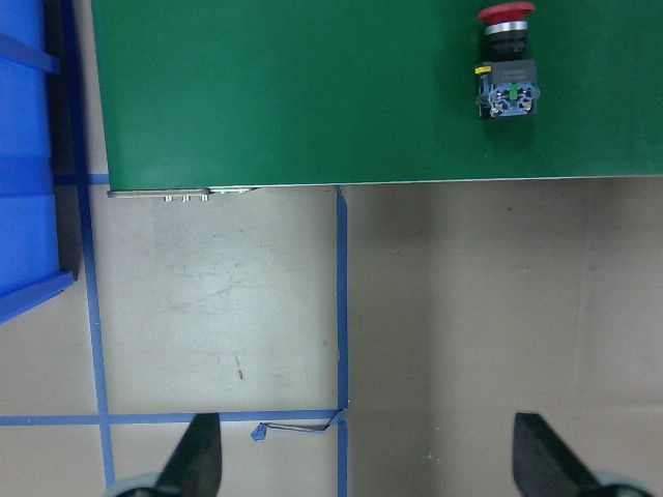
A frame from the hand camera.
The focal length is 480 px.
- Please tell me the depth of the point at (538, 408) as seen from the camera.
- Its depth is about 50.1 cm.
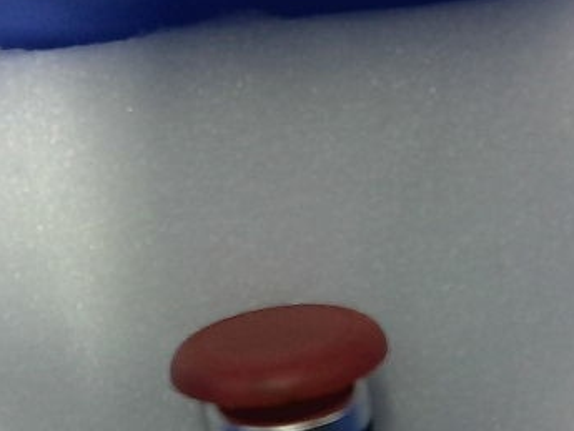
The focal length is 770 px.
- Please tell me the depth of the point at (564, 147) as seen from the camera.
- Its depth is about 18.4 cm.
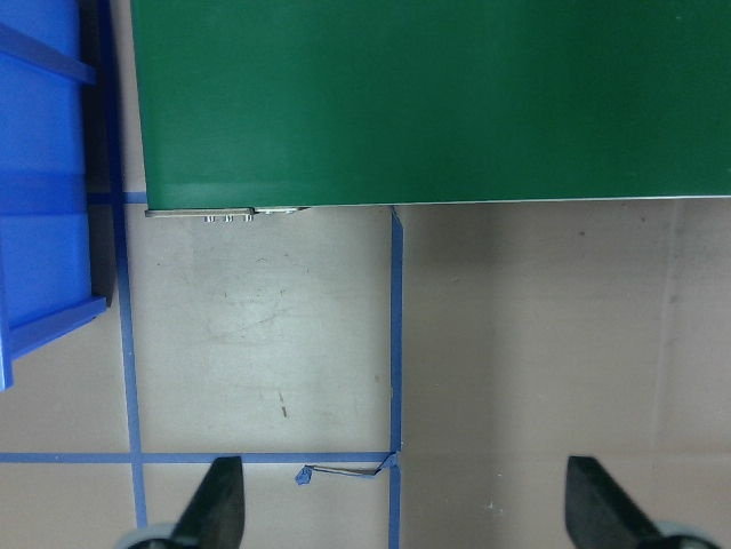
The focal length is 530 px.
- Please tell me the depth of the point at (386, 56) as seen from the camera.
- Its depth is about 37.5 cm.
